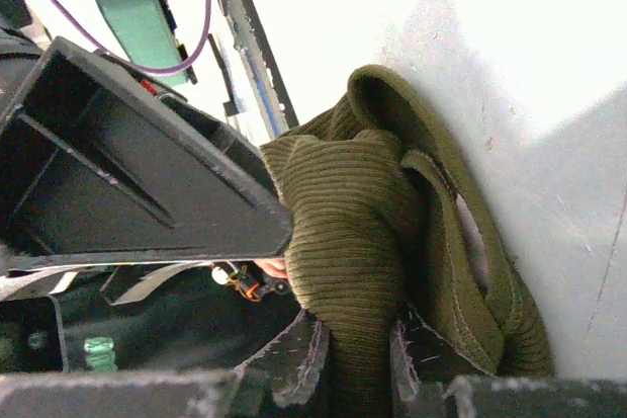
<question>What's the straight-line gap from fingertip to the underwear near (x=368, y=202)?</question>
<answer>5.0 cm.</answer>
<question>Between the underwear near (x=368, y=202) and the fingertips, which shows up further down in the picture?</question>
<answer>The fingertips.</answer>
